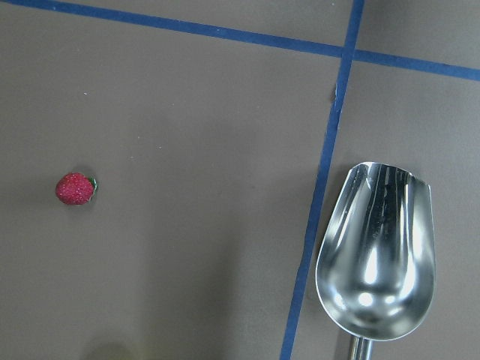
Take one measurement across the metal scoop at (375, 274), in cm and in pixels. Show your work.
Physical span ≈ 14.9 cm
Edges: (375, 163), (375, 340)
Apparent span = 340 − 163 = 177 px
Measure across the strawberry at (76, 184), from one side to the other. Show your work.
Physical span ≈ 3.0 cm
Edges: (76, 172), (76, 204)
Apparent span = 204 − 172 = 32 px
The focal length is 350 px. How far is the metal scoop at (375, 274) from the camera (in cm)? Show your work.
Distance from the camera = focal length × physical span / apparent span = 350 × 14.9 / 177 = 29.5 cm
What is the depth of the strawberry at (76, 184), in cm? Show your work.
Distance from the camera = focal length × physical span / apparent span = 350 × 3.0 / 32 = 32.8 cm
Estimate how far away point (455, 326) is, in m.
0.319
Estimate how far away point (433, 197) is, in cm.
31.5
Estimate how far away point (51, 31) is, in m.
0.339
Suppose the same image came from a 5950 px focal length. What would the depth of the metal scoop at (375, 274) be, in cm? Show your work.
Distance from the camera = focal length × physical span / apparent span = 5950 × 14.9 / 177 = 500.9 cm
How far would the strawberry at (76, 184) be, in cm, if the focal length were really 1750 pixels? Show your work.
Distance from the camera = focal length × physical span / apparent span = 1750 × 3.0 / 32 = 164.1 cm
